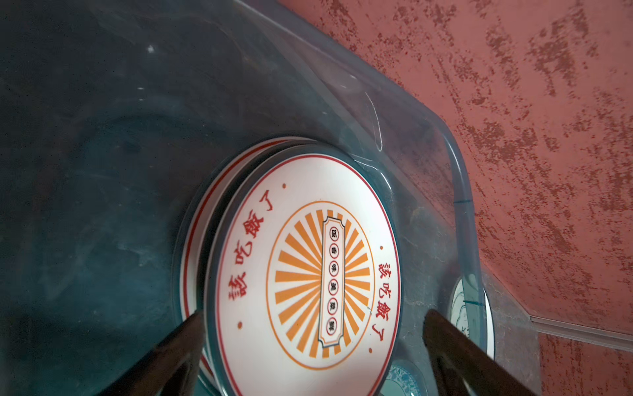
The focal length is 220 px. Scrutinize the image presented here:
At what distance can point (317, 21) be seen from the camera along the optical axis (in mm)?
225

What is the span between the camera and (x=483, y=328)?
224 mm

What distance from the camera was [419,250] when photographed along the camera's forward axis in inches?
12.83

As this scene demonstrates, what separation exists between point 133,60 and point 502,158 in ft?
1.224

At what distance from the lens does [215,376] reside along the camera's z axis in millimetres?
111

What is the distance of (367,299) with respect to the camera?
0.196 m

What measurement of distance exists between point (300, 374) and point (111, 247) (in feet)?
0.444

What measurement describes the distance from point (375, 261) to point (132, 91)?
0.730ft

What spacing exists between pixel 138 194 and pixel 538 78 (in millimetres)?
324

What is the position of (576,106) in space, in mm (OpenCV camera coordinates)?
(237, -76, 200)

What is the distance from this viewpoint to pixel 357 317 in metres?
0.185

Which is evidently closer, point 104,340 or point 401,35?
point 104,340

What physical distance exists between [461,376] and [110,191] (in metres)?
0.186

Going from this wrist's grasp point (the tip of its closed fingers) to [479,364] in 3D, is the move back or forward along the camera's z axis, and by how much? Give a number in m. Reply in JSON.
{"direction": "back", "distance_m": 0.029}

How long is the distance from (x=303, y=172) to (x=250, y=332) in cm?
10.2

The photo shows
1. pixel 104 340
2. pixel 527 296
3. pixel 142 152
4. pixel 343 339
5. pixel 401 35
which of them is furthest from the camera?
pixel 527 296

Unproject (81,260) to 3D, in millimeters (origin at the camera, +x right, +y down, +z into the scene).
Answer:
(-125, 32, 119)

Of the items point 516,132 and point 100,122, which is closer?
point 100,122

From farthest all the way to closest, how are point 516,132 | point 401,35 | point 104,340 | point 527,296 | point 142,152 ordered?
1. point 527,296
2. point 516,132
3. point 401,35
4. point 142,152
5. point 104,340

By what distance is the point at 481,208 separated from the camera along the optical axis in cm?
36.3

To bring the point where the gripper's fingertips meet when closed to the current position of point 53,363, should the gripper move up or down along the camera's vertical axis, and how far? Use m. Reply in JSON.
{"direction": "down", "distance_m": 0.026}

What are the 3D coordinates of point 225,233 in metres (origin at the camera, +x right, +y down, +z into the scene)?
(-0.047, 0.018, 0.119)

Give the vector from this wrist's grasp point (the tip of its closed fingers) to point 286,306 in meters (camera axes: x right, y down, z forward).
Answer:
(-0.018, 0.016, 0.052)

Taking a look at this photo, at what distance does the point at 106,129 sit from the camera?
133 millimetres

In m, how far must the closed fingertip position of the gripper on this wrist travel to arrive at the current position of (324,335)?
0.082

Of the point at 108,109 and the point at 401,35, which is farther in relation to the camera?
the point at 401,35

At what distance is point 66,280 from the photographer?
0.378 ft
